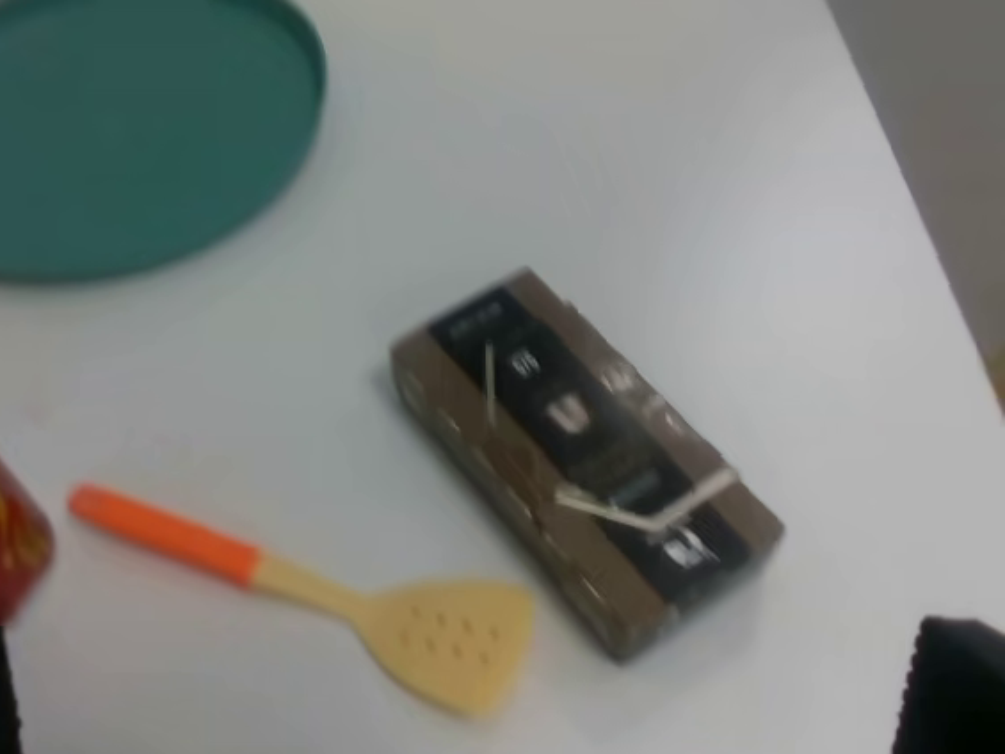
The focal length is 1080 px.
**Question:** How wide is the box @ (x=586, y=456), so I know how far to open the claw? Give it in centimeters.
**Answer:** 7.2

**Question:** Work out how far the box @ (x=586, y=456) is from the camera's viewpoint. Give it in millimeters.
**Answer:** 380

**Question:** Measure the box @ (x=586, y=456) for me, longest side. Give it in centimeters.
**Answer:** 14.3

